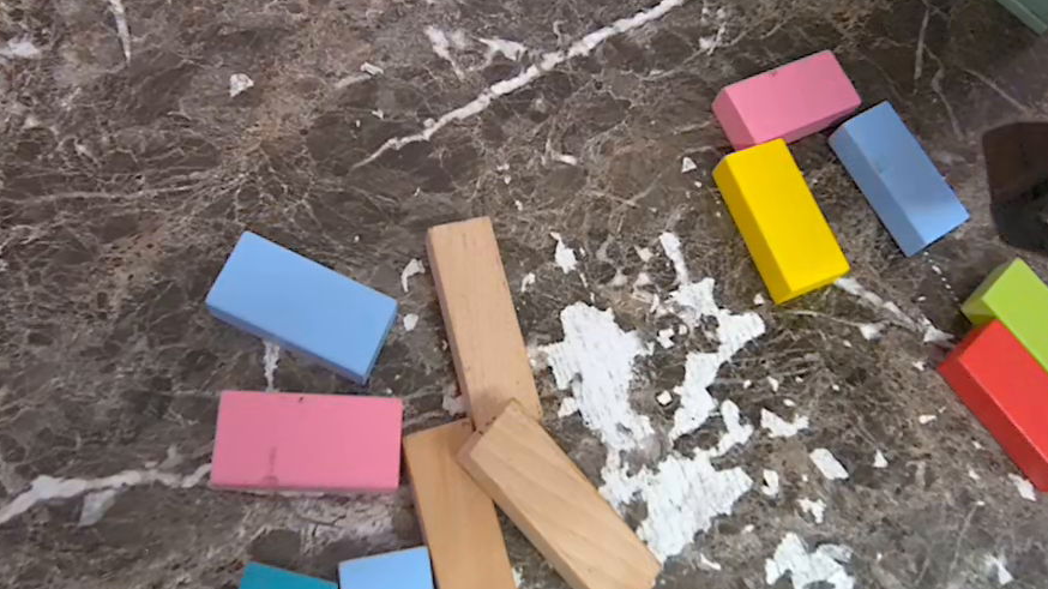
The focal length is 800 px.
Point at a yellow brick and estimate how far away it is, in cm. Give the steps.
Location: (783, 228)
Opposite edges: (747, 149), (813, 290)
Size in pixels = sqrt((813 - 747)^2 + (290 - 149)^2) = 156 px
True size: about 6.1 cm
Distance from the camera = focal length * true size / size in pixels = 800 * 6.1 / 156 = 31.3 cm
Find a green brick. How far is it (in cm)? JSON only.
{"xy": [1016, 299], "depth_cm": 33.5}
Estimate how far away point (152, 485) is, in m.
0.27
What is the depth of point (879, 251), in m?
0.35
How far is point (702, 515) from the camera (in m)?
0.29
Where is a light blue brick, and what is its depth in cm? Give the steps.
Location: (920, 209)
Opposite edges: (856, 116), (940, 238)
Size in pixels = sqrt((940 - 856)^2 + (238 - 116)^2) = 148 px
True size: about 6.0 cm
Distance from the camera = focal length * true size / size in pixels = 800 * 6.0 / 148 = 32.4 cm
